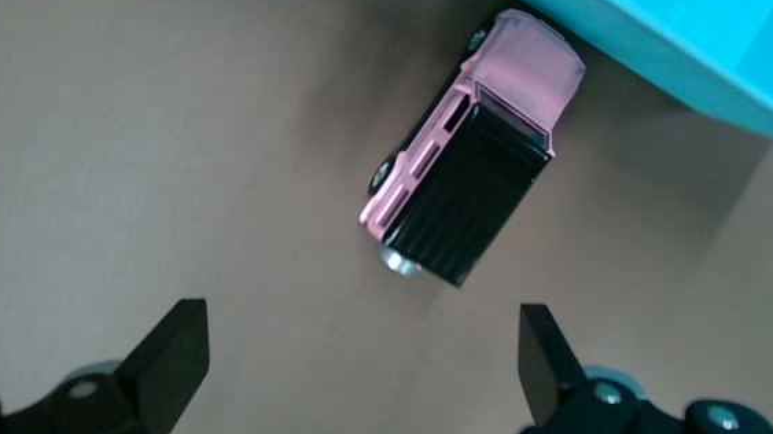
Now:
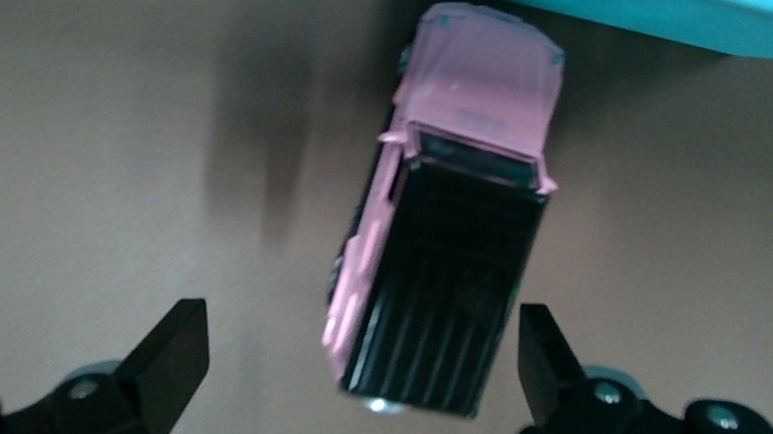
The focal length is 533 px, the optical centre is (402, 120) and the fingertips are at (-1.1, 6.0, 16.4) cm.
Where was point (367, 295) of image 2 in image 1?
[414, 187]
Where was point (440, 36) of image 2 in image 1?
[511, 31]
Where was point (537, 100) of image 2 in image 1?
[559, 95]
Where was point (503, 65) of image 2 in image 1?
[545, 63]
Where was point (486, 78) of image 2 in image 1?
[532, 69]
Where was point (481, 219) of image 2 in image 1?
[505, 157]
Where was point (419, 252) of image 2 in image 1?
[460, 165]
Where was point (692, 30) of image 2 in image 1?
[673, 82]
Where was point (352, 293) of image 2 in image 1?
[400, 184]
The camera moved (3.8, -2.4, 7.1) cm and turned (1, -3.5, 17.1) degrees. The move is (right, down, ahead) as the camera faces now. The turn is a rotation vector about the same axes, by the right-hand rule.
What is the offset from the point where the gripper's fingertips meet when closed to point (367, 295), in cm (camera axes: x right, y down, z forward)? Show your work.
In image 1: (414, 187)
Lens distortion: small
Corrected for the turn = (414, 187) rotated by (-1, 3.5, -17.1) degrees = (467, 185)
Parallax in y = 185 - 295 = -110 px
Pixels from centre = 185 - 120 = 65 px
Depth = (focal length · move down - pixels from centre · move ahead) / parallax = (533 · (-2.4) - 65 · 7.1) / (-110) = (-1279.2 - 461.5) / (-110) = -1740.7 / (-110) = 15.8 cm
Right of the camera = (x - centre x) · depth / focal length = (367 - 402) · 15.8 / 533 = -1.0 cm
Down from the camera = (y - centre y) · depth / focal length = (295 - 120) · 15.8 / 533 = 5.2 cm
Offset = (right, down, depth) - fingertips = (-1.0, 5.2, 15.8) - (-1.1, 6.0, 16.4) = (0.1, -0.8, -0.6) cm
Would closing now pinch that exact spot? yes
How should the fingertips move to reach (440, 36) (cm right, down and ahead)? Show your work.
In image 1: (511, 31)
Lens distortion: small
Corrected for the turn = (511, 31) rotated by (-1, 3.5, -17.1) degrees = (514, 6)
Parallax in x = 514 - 440 = 74 px
Pixels from centre = 514 - 402 = 112 px
Depth = (focal length · move right - pixels from centre · move ahead) / parallax = (533 · 3.8 - 112 · 7.1) / 74 = (2025.4 - 795.2) / 74 = 1230.2 / 74 = 16.6 cm
Right of the camera = (x - centre x) · depth / focal length = (440 - 402) · 16.6 / 533 = 1.2 cm
Down from the camera = (y - centre y) · depth / focal length = (36 - 120) · 16.6 / 533 = -2.6 cm
Offset = (right, down, depth) - fingertips = (1.2, -2.6, 16.6) - (-1.1, 6.0, 16.4) = (2.3, -8.6, 0.2) cm
Would closing now pinch that exact spot? no
